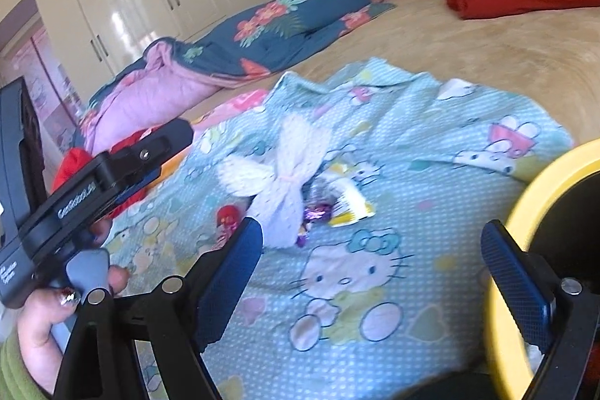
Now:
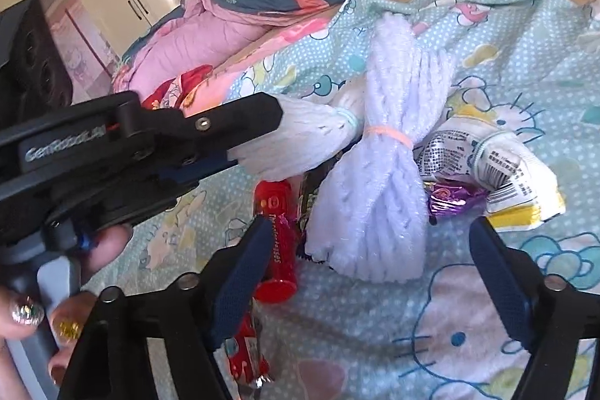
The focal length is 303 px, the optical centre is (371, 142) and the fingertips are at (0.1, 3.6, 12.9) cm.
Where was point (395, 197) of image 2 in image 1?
[285, 212]
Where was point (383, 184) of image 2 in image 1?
[279, 206]
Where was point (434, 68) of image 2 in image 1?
[316, 142]
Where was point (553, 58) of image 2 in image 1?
[401, 130]
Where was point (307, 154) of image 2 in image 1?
[243, 191]
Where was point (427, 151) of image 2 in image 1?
[310, 188]
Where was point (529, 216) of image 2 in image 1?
[349, 217]
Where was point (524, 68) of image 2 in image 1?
[381, 137]
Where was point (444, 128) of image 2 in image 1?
[318, 176]
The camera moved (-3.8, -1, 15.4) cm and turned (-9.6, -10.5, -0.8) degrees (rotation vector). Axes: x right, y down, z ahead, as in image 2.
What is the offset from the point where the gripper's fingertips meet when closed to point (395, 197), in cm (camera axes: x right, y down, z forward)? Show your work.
Same point in image 1: (285, 212)
Lens distortion: too large to triangulate
Depth by eye: about 12.7 cm
Right of the camera = (x - centre x) * depth / focal length = (395 - 371) * 12.7 / 303 = 1.0 cm
Down from the camera = (y - centre y) * depth / focal length = (197 - 142) * 12.7 / 303 = 2.3 cm
Offset = (right, down, depth) - fingertips = (1.0, 2.3, 12.7) - (0.1, 3.6, 12.9) = (0.9, -1.3, -0.2) cm
Between the fingers? maybe
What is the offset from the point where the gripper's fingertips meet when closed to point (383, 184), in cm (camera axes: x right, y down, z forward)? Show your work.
Same point in image 1: (279, 206)
Lens distortion: too large to triangulate
Depth by eye: about 12.9 cm
Right of the camera = (x - centre x) * depth / focal length = (383 - 371) * 12.9 / 303 = 0.5 cm
Down from the camera = (y - centre y) * depth / focal length = (184 - 142) * 12.9 / 303 = 1.8 cm
Offset = (right, down, depth) - fingertips = (0.5, 1.8, 12.9) - (0.1, 3.6, 12.9) = (0.4, -1.8, 0.0) cm
Between the fingers? no
